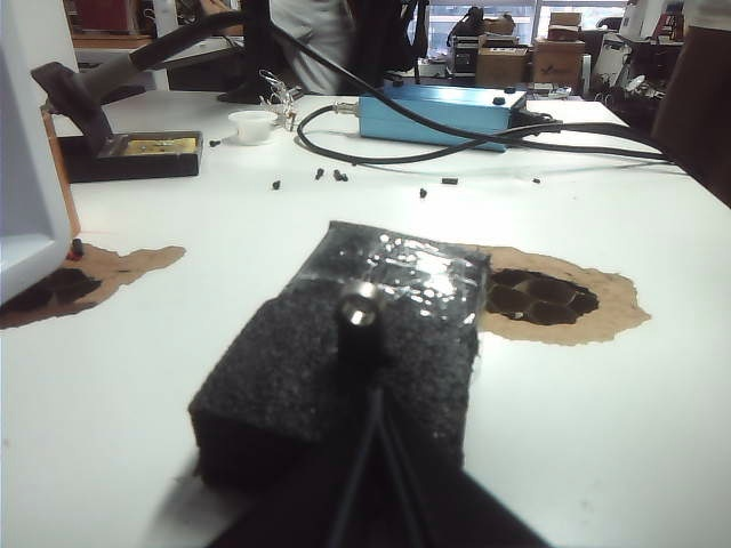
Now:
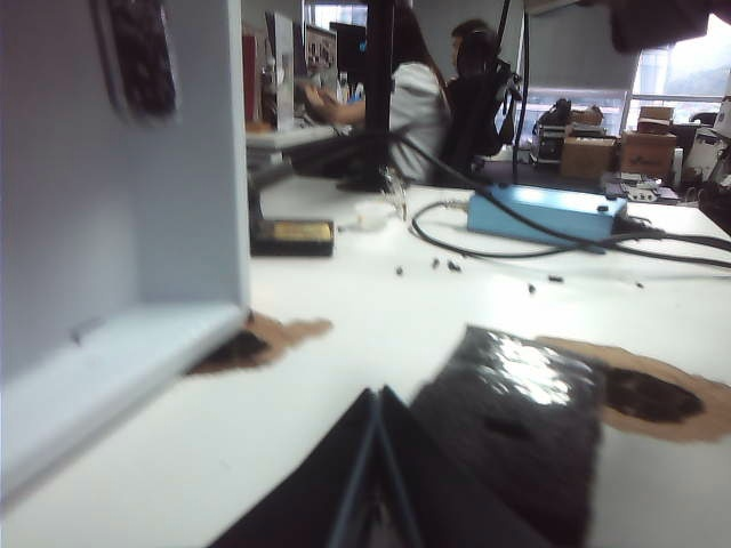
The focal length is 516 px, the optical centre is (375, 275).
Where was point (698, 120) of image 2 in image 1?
[605, 25]
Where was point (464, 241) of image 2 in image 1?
[354, 148]
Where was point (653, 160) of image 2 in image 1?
[564, 68]
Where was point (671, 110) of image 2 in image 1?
[579, 15]
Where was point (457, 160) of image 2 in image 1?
[364, 71]
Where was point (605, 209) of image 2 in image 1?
[502, 102]
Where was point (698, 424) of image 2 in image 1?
[591, 322]
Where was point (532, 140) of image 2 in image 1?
[447, 53]
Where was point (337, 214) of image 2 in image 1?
[211, 126]
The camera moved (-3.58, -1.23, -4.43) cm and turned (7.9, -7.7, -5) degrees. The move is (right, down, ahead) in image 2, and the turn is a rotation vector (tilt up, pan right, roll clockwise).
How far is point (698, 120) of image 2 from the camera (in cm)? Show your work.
In image 1: (605, 25)
Lens distortion: small
Corrected for the turn = (605, 25) rotated by (-7.9, 7.7, 5) degrees = (697, 117)
Disparity in y = 117 - 120 = -3 px, too small to triangulate
Depth ~ 507.7 cm
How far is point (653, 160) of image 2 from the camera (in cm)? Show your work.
In image 1: (564, 68)
Lens distortion: small
Corrected for the turn = (564, 68) rotated by (-7.9, 7.7, 5) degrees = (652, 157)
Disparity in y = 157 - 160 = -3 px, too small to triangulate
Depth ~ 497.9 cm
